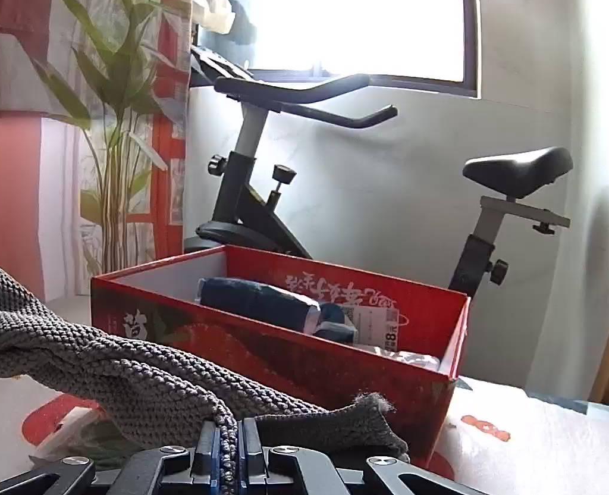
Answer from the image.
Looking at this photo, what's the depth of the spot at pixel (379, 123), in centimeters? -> 121
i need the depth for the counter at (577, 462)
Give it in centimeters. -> 36
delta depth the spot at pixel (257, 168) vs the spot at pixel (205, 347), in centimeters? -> 104
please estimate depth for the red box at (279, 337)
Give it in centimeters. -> 28
